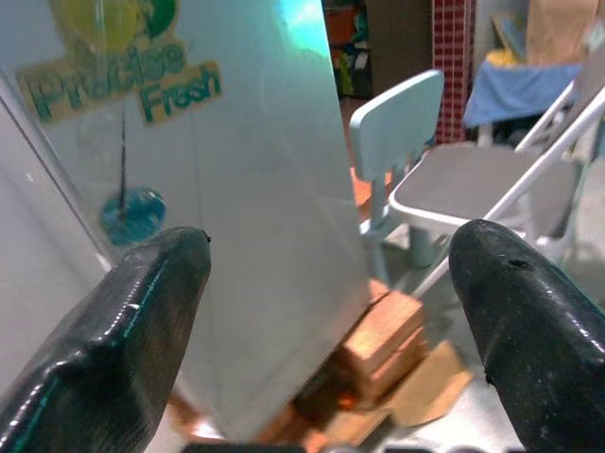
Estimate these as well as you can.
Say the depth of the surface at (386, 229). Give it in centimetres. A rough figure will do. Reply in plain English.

Around 98 cm.

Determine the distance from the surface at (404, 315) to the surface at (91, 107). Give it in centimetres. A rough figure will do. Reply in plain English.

My estimate is 71 cm.

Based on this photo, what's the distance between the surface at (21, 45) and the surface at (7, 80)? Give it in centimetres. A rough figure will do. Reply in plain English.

3 cm or so.

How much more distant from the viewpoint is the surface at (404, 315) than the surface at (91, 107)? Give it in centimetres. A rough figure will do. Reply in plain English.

Around 48 cm deeper.

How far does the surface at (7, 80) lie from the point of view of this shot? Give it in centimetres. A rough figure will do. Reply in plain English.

The camera is 32 cm from the surface at (7, 80).

